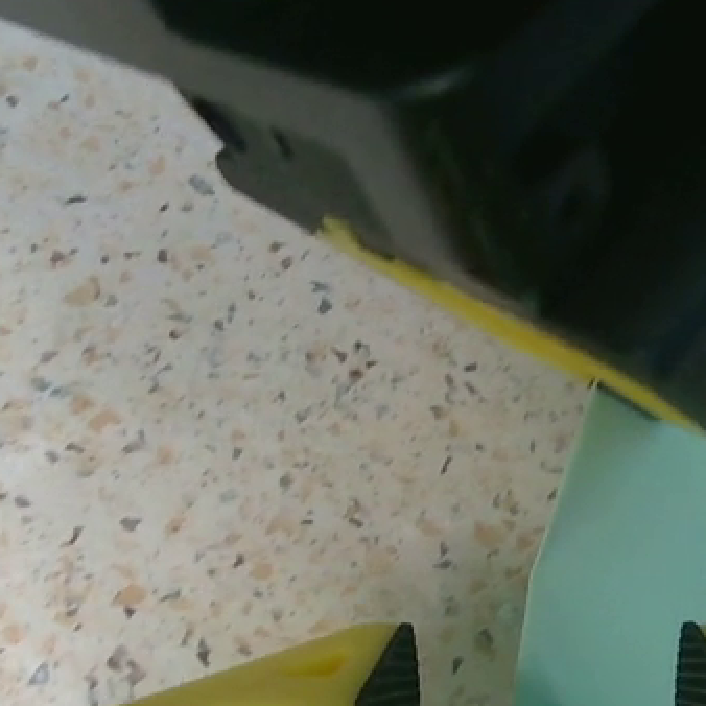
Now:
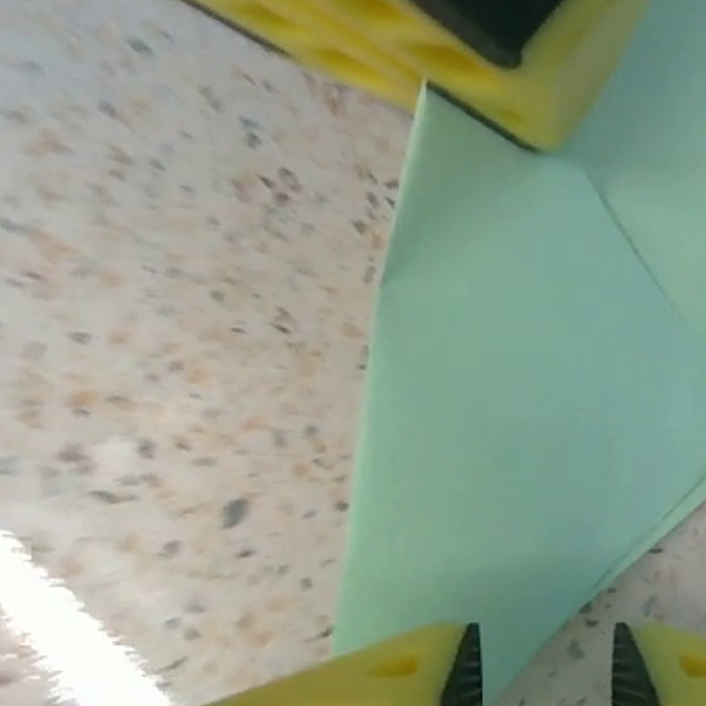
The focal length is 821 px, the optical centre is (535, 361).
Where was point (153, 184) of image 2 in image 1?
[215, 349]
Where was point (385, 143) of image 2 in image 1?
[462, 321]
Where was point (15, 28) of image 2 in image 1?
[56, 150]
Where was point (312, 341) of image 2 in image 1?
[386, 536]
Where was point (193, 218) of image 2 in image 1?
[259, 391]
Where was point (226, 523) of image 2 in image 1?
out of view
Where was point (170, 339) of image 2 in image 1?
[232, 529]
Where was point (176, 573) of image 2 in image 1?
out of view
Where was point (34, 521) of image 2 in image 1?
out of view
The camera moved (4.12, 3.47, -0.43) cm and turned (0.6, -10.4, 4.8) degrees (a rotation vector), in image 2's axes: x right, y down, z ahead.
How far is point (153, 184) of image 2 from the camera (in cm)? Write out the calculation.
Match in image 1: (215, 349)
Lens distortion: small
Corrected for the turn = (215, 349) rotated by (-0.6, 10.4, -4.8) degrees = (377, 377)
Shift in x = 377 − 153 = 224 px
Pixels from centre = 377 − 535 = -158 px
Depth = (focal length × move right − pixels from centre × move ahead) ÷ shift = (821 × 4.12 − (-158) × (-0.43)) ÷ 224 = (3382.52 − 67.94) ÷ 224 = 3314.58 ÷ 224 = 14.8 cm
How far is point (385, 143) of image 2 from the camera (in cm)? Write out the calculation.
Match in image 1: (462, 321)
Lens distortion: small
Corrected for the turn = (462, 321) rotated by (-0.6, 10.4, -4.8) degrees = (609, 330)
Shift in x = 609 − 385 = 224 px
Pixels from centre = 609 − 535 = 74 px
Depth = (focal length × move right − pixels from centre × move ahead) ÷ shift = (821 × 4.12 − 74 × (-0.43)) ÷ 224 = (3382.52 − (-31.82)) ÷ 224 = 3414.34 ÷ 224 = 15.2 cm
